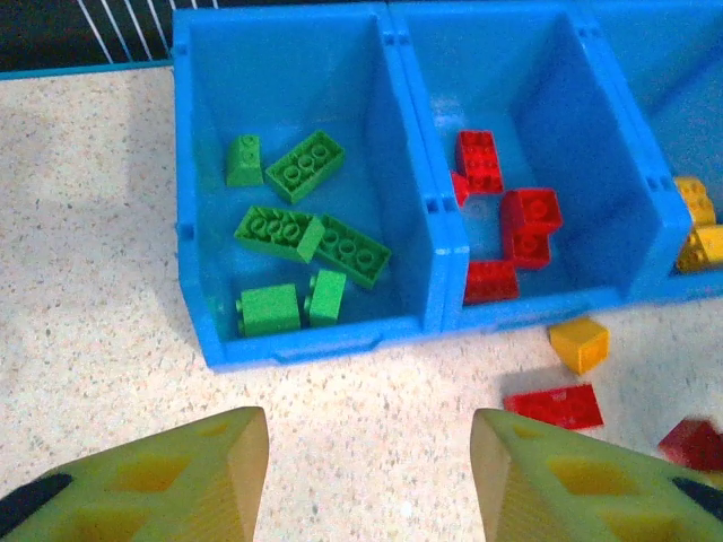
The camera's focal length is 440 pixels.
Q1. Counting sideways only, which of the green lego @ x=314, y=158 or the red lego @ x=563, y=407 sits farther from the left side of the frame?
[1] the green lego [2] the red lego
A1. 2

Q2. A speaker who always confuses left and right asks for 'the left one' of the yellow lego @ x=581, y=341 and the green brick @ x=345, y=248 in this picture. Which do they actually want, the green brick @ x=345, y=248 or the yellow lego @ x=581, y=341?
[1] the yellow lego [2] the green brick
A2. 1

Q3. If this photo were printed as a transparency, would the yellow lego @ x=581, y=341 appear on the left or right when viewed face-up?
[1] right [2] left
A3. 1

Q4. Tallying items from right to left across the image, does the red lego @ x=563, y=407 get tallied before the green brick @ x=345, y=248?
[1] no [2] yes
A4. 2

